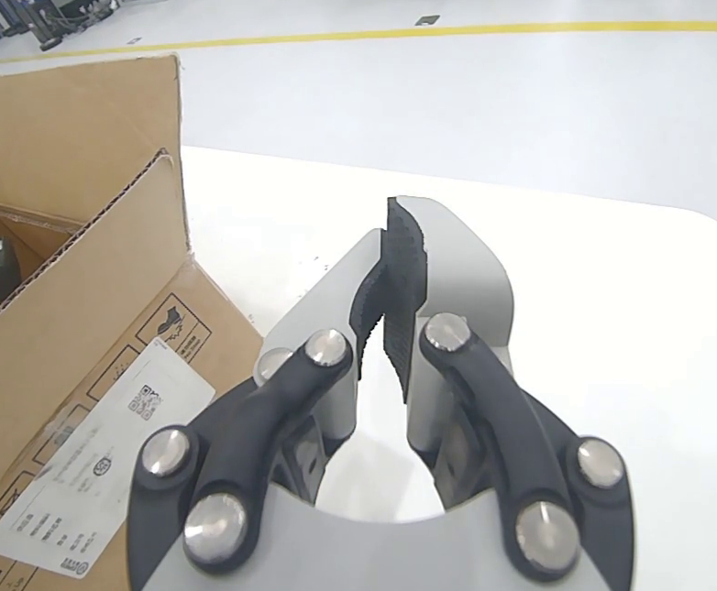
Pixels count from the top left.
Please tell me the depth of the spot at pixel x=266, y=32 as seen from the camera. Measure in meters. 2.942 meters, roughly.
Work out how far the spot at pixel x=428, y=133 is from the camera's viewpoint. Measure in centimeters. Roughly 168.3 centimeters.
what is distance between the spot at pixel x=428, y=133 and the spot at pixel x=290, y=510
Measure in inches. Roughly 69.7 inches in a straight line.
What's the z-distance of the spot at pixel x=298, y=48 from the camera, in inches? 102.1 inches, roughly.
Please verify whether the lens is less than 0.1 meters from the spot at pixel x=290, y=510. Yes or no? yes
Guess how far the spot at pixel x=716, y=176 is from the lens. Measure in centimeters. Maybe 116.0 centimeters.
